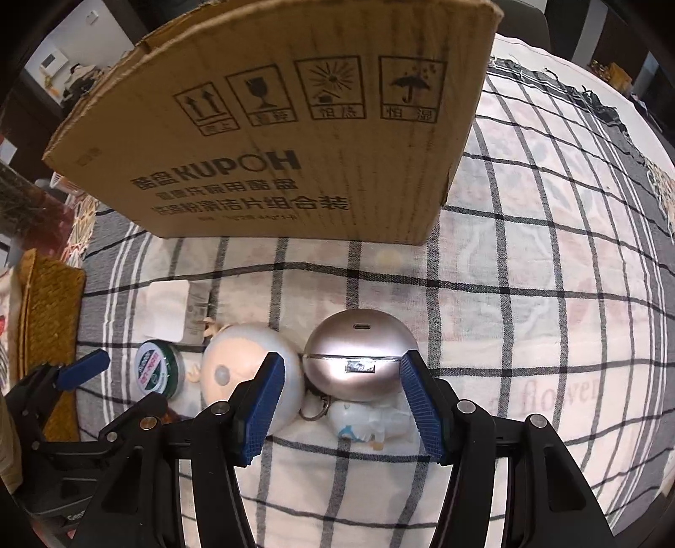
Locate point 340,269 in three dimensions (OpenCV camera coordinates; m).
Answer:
(-0.001, -0.014, 0.170)

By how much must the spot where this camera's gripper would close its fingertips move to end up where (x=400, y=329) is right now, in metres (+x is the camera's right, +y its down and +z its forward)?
(0.030, -0.016, 0.003)

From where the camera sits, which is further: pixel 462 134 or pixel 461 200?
pixel 461 200

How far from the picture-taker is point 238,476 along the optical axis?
0.14 m

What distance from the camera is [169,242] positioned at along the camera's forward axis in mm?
199

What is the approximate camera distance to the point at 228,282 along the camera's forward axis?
0.590 ft

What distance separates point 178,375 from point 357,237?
16.5 cm

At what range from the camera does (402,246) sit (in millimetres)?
167

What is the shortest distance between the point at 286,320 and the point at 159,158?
0.12 metres

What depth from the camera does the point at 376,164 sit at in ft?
0.29

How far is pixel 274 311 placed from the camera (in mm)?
170

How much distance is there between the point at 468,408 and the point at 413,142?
0.09m

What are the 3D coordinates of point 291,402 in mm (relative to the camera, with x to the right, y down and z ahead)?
(-28, 63, 134)

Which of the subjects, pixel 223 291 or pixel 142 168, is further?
pixel 223 291

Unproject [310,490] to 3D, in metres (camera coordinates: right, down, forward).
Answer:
(-0.021, 0.135, 0.137)

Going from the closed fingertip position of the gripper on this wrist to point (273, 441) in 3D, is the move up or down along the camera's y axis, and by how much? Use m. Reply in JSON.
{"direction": "down", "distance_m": 0.065}

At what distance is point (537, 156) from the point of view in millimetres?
171

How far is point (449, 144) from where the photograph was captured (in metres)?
0.07

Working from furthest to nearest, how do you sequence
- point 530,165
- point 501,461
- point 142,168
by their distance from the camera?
point 530,165 > point 501,461 > point 142,168

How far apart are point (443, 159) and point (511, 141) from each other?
18.7 cm

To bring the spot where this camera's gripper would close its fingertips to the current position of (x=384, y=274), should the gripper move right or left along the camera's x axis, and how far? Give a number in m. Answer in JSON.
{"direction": "right", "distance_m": 0.026}

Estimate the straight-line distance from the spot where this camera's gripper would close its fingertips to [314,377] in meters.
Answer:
0.02

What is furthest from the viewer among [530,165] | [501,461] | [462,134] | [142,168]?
[530,165]

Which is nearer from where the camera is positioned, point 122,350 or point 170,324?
point 170,324

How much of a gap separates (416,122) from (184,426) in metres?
0.12

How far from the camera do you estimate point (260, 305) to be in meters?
0.17

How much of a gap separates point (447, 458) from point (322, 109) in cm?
11.0
